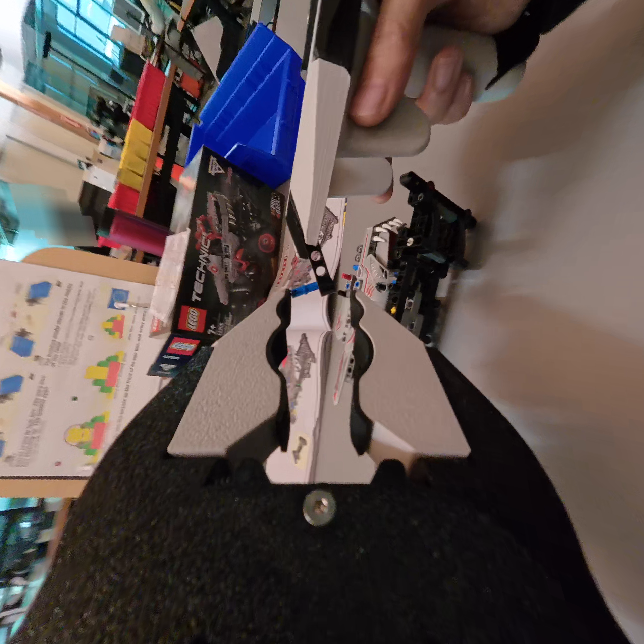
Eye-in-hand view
What's the straight distance from the beam at column 321, row 270 over to the blue pin at column 304, row 291? Use a full sentence. -> The distance of the beam at column 321, row 270 from the blue pin at column 304, row 291 is about 3.0 cm.
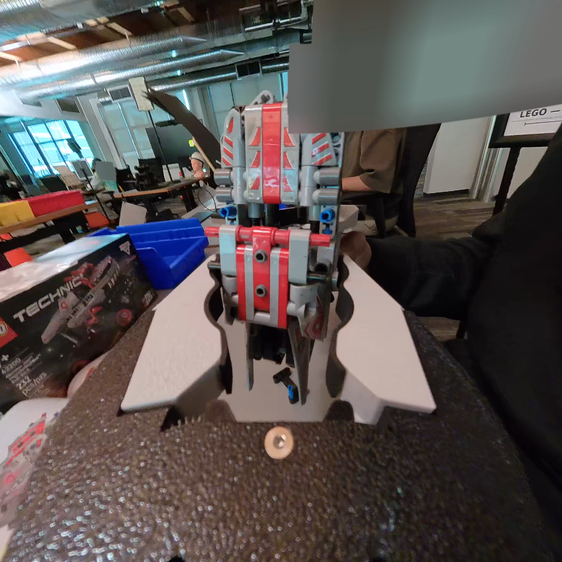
What's the straight distance from the blue pin at column 291, row 392 over to the lego box at column 67, row 316? Use a full sentence. -> The distance of the blue pin at column 291, row 392 from the lego box at column 67, row 316 is about 29.8 cm.
